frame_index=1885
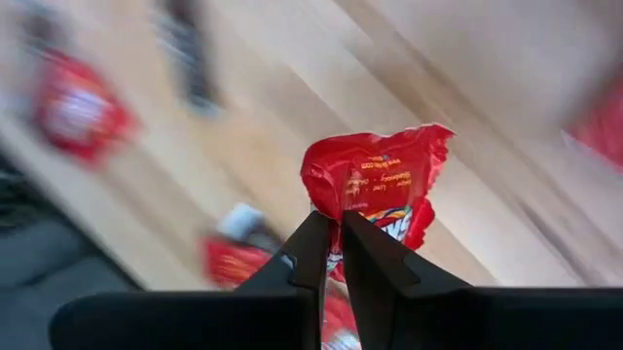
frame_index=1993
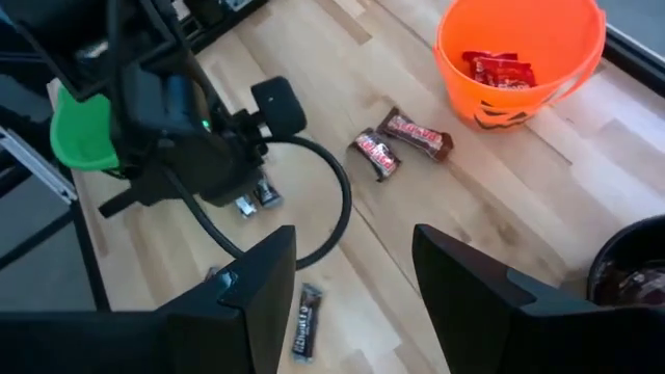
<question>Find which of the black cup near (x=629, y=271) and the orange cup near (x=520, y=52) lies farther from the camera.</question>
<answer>orange cup</answer>
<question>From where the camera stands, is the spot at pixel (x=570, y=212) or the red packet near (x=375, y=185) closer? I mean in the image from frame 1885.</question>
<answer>red packet near (x=375, y=185)</answer>
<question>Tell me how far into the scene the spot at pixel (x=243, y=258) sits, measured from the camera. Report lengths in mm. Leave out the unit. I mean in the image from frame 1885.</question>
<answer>237</answer>
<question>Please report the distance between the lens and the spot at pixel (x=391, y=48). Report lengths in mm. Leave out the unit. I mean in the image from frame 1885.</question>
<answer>164</answer>
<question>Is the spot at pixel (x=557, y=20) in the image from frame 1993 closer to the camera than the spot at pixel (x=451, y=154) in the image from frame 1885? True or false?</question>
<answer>False.</answer>
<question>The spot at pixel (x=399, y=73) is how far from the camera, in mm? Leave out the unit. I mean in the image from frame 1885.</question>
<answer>168</answer>
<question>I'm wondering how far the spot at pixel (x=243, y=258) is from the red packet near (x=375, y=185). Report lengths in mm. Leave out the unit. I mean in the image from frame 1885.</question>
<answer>157</answer>
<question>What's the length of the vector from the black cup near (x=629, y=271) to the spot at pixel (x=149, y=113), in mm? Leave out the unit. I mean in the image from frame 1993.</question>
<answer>406</answer>
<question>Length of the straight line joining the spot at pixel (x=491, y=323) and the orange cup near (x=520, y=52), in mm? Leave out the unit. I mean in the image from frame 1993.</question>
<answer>455</answer>
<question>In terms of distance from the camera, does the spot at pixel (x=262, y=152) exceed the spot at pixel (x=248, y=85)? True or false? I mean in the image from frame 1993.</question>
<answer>False.</answer>
